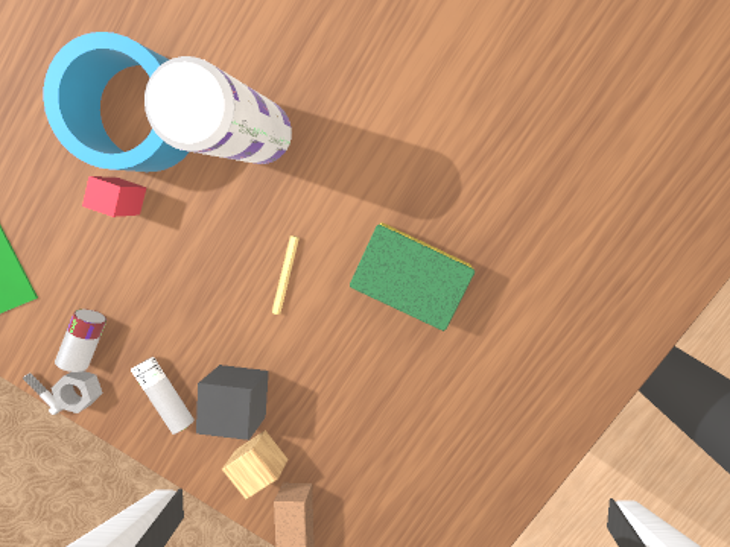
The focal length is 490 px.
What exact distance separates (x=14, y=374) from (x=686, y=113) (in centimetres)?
63.9

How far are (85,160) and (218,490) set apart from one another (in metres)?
0.32

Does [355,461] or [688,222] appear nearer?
[688,222]

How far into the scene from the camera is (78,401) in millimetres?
470

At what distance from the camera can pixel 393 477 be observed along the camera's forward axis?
458mm

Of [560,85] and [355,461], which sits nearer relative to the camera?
[560,85]

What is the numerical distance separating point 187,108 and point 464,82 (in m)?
0.22

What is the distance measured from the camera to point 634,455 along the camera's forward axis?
128.0 cm

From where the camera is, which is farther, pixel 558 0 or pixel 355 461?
pixel 355 461

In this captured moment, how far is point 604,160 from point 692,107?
80 mm

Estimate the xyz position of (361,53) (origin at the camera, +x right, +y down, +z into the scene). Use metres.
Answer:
(-0.002, -0.180, 0.400)

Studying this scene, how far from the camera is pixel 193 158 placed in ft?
1.41

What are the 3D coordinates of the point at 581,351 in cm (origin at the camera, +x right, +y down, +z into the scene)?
(19.2, 6.9, 41.7)

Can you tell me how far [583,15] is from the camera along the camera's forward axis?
37.4 cm

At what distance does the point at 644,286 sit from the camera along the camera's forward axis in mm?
402

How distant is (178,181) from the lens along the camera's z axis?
1.428ft

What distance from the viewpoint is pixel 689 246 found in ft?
1.29

